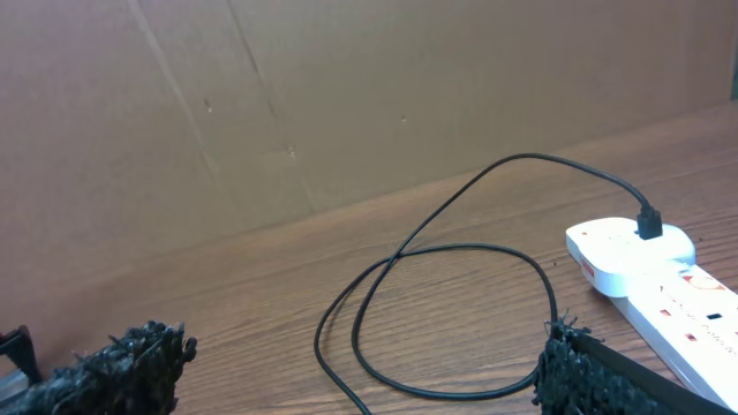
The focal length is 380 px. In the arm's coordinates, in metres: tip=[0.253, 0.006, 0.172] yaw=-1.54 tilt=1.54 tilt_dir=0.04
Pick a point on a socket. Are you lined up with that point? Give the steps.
Socket: at (662, 283)
Going straight down, the gripper lands: below the image
Gap right in the image ≈ 0.177 m
Gap up in the image ≈ 0.149 m
Image right, in the arm's axes = (cos(yaw), sin(yaw)) = (cos(-1.54), sin(-1.54)) = (0.031, -1.000)
Image up, in the arm's axes = (-sin(yaw), cos(yaw)) = (1.000, 0.031)
Move = gap right × image right + gap up × image up = 0.177 × (0.031, -1.000) + 0.149 × (1.000, 0.031) = (0.154, -0.172) m
Goal = tip + move = (0.253, 0.006) + (0.154, -0.172) = (0.407, -0.166) m
Distance to move = √(0.154² + (-0.172)²) = 0.231 m
Lined up (within 0.02 m)? 0.231 ≥ 0.02, so no
